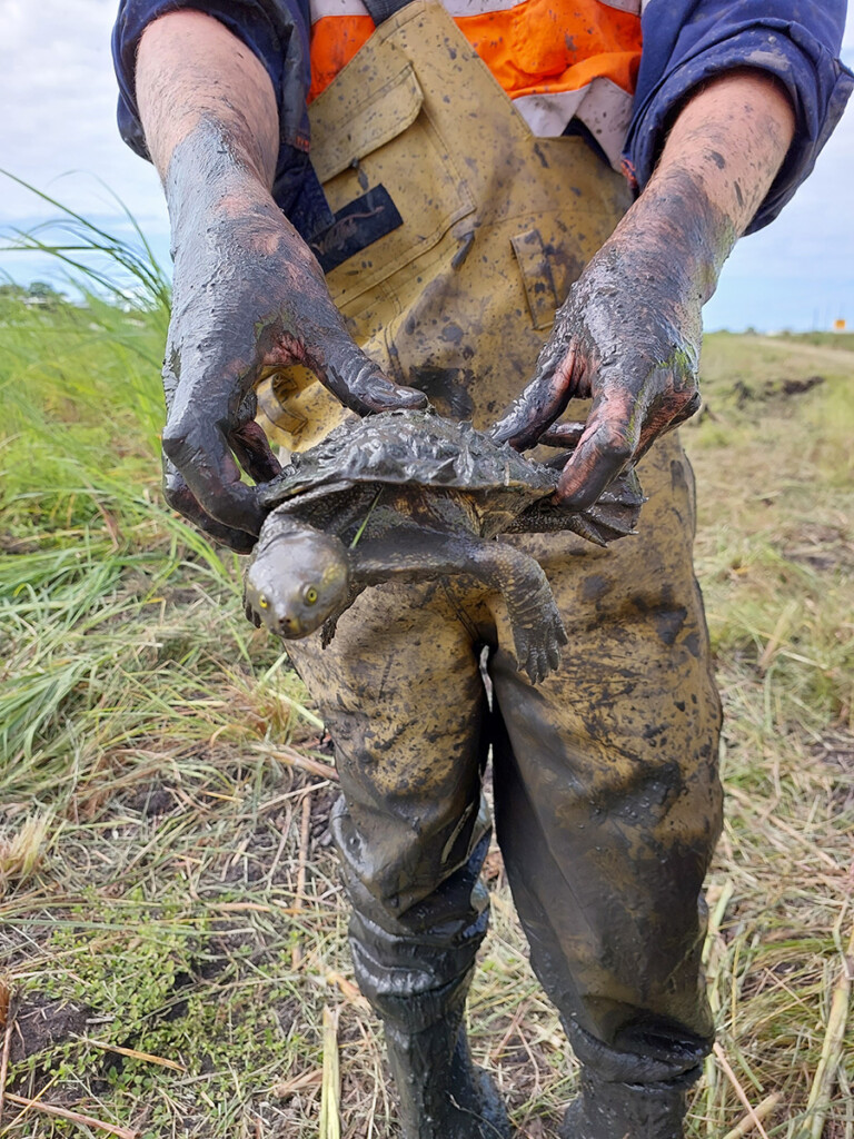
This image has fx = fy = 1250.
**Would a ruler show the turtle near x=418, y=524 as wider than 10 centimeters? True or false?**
True.

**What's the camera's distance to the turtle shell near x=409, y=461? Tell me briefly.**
The distance between the lens and the turtle shell near x=409, y=461 is 58.7 centimeters.

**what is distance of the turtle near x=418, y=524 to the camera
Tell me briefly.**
The turtle near x=418, y=524 sits 61.5 centimeters from the camera.

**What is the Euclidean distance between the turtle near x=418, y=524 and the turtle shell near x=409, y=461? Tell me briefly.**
From the turtle near x=418, y=524 to the turtle shell near x=409, y=461 it is 4.1 centimeters.

